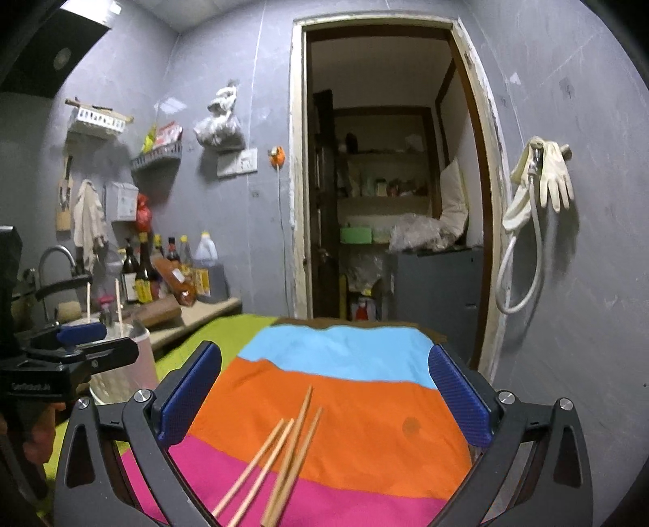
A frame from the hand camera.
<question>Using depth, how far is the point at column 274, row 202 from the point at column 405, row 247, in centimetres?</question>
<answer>73.5</answer>
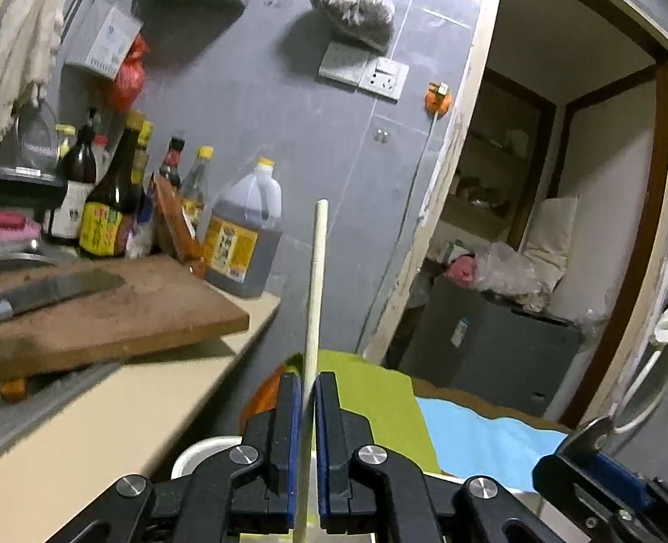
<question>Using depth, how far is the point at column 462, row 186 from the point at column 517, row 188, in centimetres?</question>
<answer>35.7</answer>
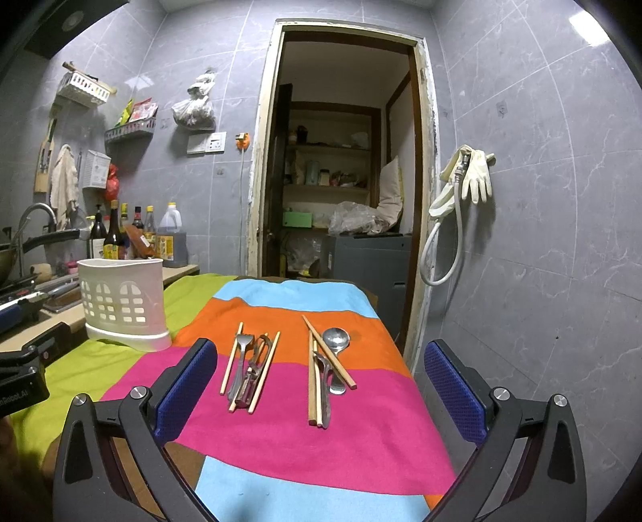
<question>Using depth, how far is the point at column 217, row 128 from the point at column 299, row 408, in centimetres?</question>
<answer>102.3</answer>
